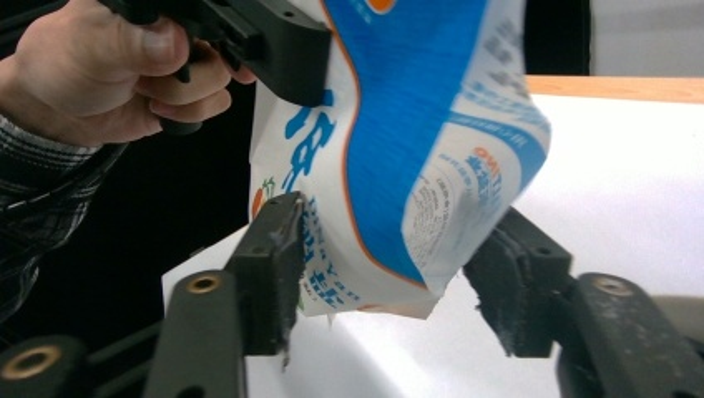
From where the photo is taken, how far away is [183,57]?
15.9 centimetres

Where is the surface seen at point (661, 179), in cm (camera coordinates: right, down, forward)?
(23.0, -1.4, 26.6)

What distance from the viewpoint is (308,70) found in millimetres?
130

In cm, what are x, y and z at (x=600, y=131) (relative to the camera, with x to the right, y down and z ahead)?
(23.8, -6.4, 34.3)

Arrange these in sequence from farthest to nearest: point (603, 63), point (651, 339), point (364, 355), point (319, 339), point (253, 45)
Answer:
point (603, 63), point (319, 339), point (364, 355), point (253, 45), point (651, 339)

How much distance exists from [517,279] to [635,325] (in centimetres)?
2.0

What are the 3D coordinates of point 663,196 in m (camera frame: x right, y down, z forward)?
(0.220, -0.001, 0.253)

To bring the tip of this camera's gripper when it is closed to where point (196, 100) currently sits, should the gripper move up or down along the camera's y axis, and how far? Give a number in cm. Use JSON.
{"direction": "up", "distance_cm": 5.9}

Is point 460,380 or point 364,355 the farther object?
point 364,355

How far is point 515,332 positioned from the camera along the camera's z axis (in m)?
0.07

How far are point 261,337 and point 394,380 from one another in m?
0.17

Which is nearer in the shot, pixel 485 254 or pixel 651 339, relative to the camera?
pixel 651 339

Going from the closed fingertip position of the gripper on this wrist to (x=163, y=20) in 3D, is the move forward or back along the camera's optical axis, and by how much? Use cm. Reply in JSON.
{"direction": "forward", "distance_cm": 3.8}

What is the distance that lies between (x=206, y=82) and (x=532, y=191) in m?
0.27

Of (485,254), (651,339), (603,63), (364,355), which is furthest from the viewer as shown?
(603,63)

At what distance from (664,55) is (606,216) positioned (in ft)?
5.42

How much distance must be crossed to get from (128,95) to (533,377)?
0.26 m

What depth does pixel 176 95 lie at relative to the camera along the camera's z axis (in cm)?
18.4

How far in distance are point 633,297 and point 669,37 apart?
1.86 m

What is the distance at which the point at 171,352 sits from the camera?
2.10 inches

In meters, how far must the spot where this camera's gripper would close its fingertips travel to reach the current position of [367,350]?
0.16

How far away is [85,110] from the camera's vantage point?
186mm

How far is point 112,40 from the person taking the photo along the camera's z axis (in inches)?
5.93

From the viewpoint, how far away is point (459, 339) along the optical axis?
0.728 ft

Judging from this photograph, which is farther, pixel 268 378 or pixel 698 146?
pixel 698 146

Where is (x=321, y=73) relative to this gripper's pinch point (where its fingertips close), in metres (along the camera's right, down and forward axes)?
(-0.020, -0.052, 0.018)

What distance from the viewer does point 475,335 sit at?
0.22 meters
